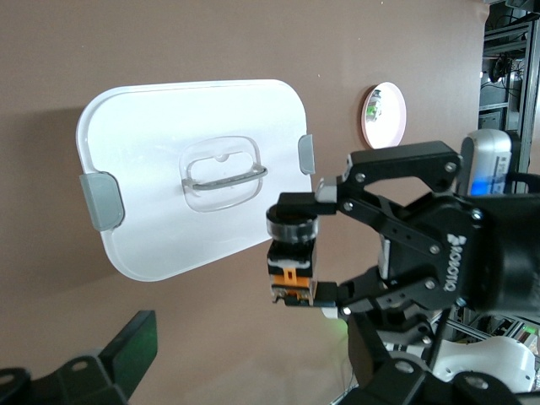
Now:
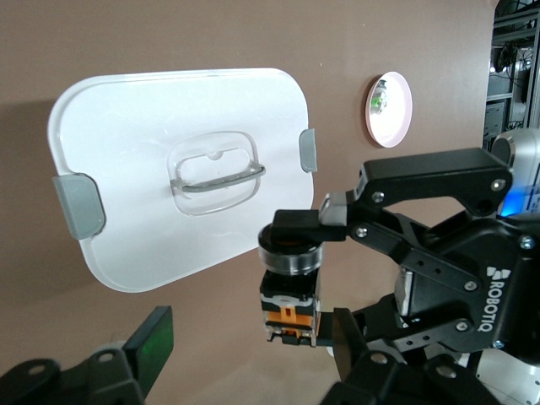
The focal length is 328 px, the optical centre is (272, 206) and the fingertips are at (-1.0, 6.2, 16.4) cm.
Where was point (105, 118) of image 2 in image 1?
[126, 123]
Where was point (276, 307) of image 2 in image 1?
[280, 270]
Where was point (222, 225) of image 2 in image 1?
[228, 221]
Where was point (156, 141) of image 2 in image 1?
[170, 144]
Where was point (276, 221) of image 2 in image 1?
[280, 200]
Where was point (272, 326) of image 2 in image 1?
[277, 288]
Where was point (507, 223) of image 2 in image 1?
[463, 200]
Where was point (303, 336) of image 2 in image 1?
[302, 297]
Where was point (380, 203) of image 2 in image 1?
[362, 183]
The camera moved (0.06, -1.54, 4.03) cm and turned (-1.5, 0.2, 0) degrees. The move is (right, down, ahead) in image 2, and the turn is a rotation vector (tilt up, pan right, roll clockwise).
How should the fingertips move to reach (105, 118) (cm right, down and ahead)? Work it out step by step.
Same point in image 1: (126, 123)
Lens distortion: small
With the camera's turn undone = (126, 123) rotated by (1.5, -0.2, 0) degrees = (124, 114)
Parallax in x = 124 - 105 = 19 px
Pixels from centre = 124 - 272 = -148 px
Depth = (focal length · move right - pixels from centre · move ahead) / parallax = (328 · 0.06 - (-148) · 4.03) / 19 = (19.68 - (-596.44)) / 19 = 616.12 / 19 = 32.4 cm
Right of the camera = (x - centre x) · depth / focal length = (105 - 272) · 32.4 / 328 = -16.5 cm
Down from the camera = (y - centre y) · depth / focal length = (118 - 206) · 32.4 / 328 = -8.7 cm
From the fingertips = (right, down, depth) - fingertips = (-16.5, -8.7, 32.4) - (-1.0, 6.2, 16.4) = (-15.5, -14.9, 16.0) cm
Between the fingers? no
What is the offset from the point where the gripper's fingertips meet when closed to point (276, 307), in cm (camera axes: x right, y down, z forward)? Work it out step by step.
Same point in image 1: (280, 270)
Lens distortion: small
With the camera's turn undone = (280, 270) rotated by (1.5, -0.2, 0) degrees = (279, 261)
Parallax in y = 261 - 307 = -46 px
Pixels from centre = 261 - 206 = 55 px
Depth = (focal length · move down - pixels from centre · move ahead) / parallax = (328 · (-1.54) - 55 · 4.03) / (-46) = (-505.12 - 221.65) / (-46) = -726.77 / (-46) = 15.8 cm
Right of the camera = (x - centre x) · depth / focal length = (276 - 272) · 15.8 / 328 = 0.2 cm
Down from the camera = (y - centre y) · depth / focal length = (307 - 206) · 15.8 / 328 = 4.9 cm
From the fingertips = (right, down, depth) - fingertips = (0.2, 4.9, 15.8) - (-1.0, 6.2, 16.4) = (1.2, -1.3, -0.6) cm
Between the fingers? maybe
